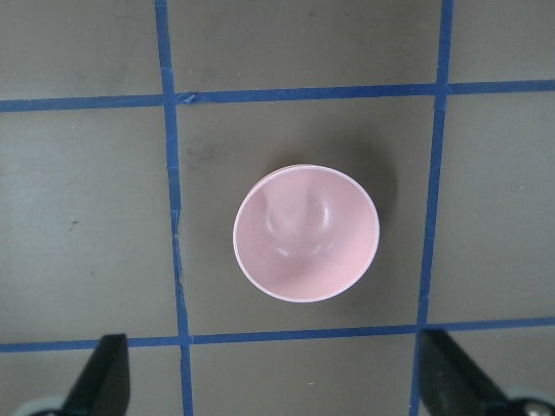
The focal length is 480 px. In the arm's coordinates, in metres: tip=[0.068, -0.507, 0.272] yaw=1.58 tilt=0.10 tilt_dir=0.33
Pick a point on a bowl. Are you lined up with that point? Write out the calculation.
Bowl: pixel (307, 233)
Spot straight below the gripper: (240, 175)
Gap right in the image: about 0.060 m
Gap up in the image: about -0.056 m
Image right, in the arm's axes = (cos(yaw), sin(yaw)) = (cos(1.58), sin(1.58)) = (-0.009, 1.000)
Image up, in the arm's axes = (-sin(yaw), cos(yaw)) = (-1.000, -0.009)
Move = gap right * image right + gap up * image up = 0.060 * (-0.009, 1.000) + (-0.056) * (-1.000, -0.009) = (0.055, 0.061) m
New position = tip + move = (0.068, -0.507) + (0.055, 0.061) = (0.123, -0.446) m
Length of the move = sqrt(0.055^2 + 0.061^2) = 0.082 m
Lined up (within 0.02 m)? 0.082 >= 0.02, so no
